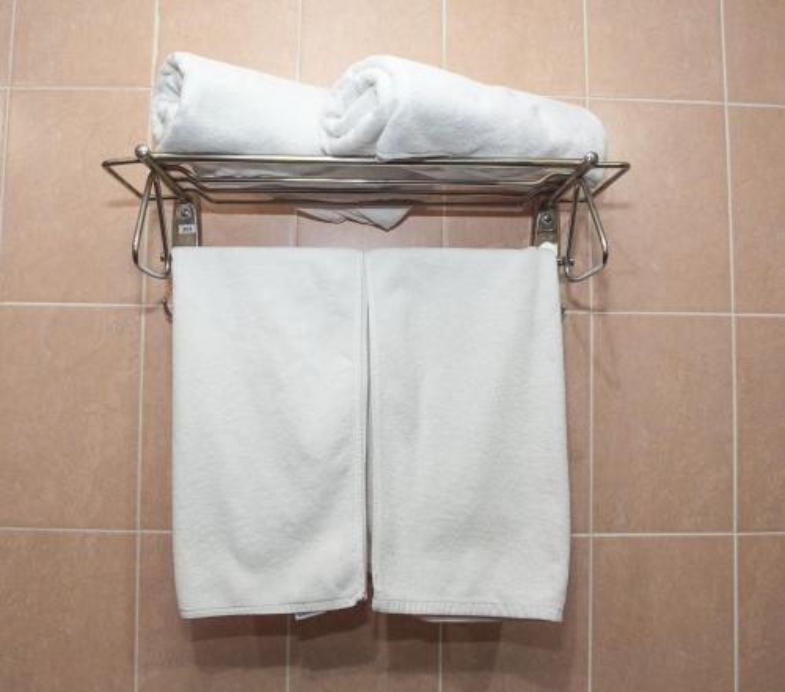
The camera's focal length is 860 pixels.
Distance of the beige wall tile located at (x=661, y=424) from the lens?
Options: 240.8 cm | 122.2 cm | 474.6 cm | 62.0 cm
122.2 cm
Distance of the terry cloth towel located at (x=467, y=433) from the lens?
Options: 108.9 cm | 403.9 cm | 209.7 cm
108.9 cm
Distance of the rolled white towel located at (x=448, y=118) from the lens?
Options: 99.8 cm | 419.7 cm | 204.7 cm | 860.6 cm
99.8 cm
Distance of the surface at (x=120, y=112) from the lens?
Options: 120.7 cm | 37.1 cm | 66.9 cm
120.7 cm
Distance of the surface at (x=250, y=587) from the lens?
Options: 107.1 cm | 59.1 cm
107.1 cm
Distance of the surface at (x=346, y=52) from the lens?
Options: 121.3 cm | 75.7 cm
121.3 cm
